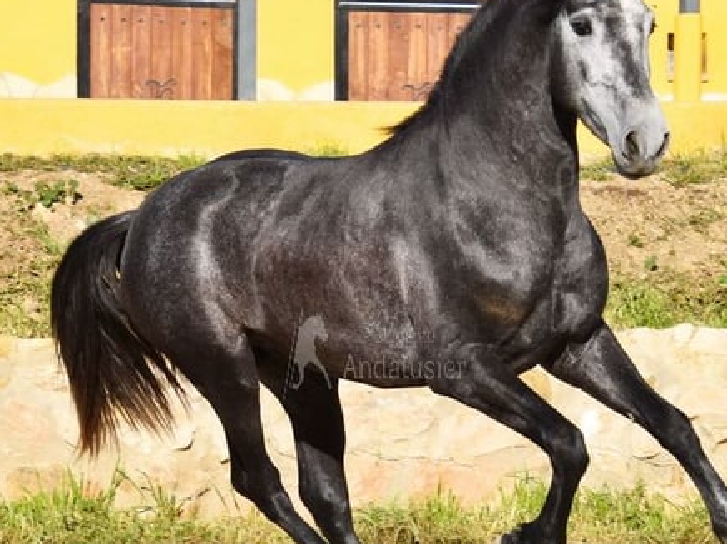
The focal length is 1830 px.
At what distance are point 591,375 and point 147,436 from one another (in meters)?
3.05

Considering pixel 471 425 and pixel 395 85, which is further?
pixel 395 85

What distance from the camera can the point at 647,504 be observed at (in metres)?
8.06

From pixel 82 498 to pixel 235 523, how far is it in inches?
26.9

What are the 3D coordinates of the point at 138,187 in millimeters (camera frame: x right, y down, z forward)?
(-1366, -515, 11171)

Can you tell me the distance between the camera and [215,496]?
815 cm

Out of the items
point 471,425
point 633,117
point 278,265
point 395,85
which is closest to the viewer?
point 633,117

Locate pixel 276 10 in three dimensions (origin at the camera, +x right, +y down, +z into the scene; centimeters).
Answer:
(-75, -226, 1590)

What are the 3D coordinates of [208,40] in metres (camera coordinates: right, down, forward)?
(-1.33, -1.99, 15.82)

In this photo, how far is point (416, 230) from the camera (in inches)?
225

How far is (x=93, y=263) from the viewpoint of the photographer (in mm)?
6814

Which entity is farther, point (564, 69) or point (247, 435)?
point (247, 435)

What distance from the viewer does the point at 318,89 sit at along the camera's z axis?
15876 millimetres

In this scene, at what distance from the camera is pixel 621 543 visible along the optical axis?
7.86m

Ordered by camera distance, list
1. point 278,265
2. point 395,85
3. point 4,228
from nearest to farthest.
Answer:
point 278,265 < point 4,228 < point 395,85

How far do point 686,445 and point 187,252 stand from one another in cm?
189

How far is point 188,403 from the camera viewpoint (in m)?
7.50

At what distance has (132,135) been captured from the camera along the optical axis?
12288 millimetres

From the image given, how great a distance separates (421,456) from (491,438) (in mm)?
324

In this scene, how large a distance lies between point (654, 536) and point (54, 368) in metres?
2.78

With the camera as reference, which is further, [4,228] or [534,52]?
[4,228]

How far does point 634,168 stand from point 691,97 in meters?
9.43

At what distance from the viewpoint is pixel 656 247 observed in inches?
413
